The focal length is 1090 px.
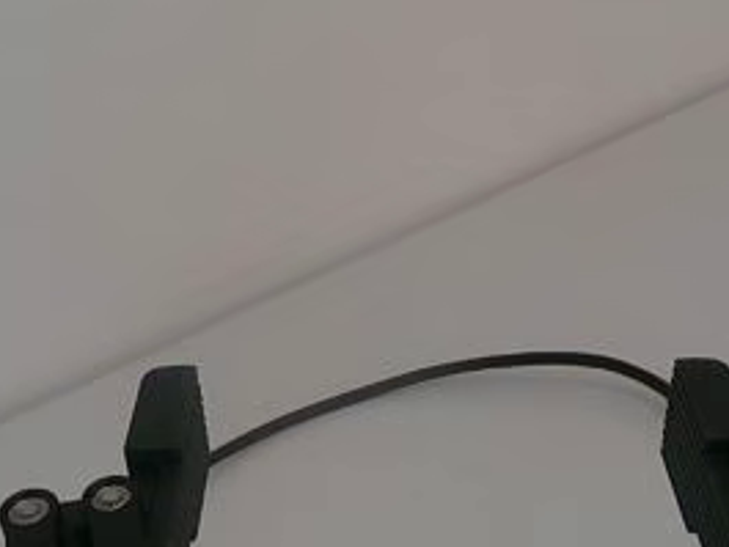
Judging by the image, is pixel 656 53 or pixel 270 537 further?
pixel 656 53

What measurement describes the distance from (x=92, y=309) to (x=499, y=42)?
22.7 cm

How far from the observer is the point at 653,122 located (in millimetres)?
593

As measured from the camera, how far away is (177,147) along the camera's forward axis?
1.476 feet

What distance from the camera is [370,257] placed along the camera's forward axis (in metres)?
0.519

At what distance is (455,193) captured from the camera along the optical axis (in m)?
0.535

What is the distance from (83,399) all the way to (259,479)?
0.107 metres

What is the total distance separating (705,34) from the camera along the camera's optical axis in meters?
0.594

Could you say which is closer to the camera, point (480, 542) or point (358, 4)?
point (480, 542)

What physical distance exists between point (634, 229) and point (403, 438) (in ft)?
0.557

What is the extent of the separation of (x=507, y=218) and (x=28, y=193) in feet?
0.743

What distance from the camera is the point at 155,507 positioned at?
0.149 meters

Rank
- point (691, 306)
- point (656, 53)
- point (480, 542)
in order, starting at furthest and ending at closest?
1. point (656, 53)
2. point (691, 306)
3. point (480, 542)

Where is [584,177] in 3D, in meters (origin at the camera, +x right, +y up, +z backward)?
(0.113, 0.049, -0.554)

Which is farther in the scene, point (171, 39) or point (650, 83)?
point (650, 83)

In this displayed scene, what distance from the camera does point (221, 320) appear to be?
0.492 m

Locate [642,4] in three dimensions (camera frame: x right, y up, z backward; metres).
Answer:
(0.145, 0.140, -0.561)

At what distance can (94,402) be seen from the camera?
46.2cm

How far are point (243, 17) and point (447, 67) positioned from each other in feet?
0.355

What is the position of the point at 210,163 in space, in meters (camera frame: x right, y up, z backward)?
(-0.065, 0.046, -0.460)

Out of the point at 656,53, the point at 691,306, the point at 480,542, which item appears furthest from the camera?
the point at 656,53

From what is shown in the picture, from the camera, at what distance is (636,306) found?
0.447m

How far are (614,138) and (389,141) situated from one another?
0.148 metres
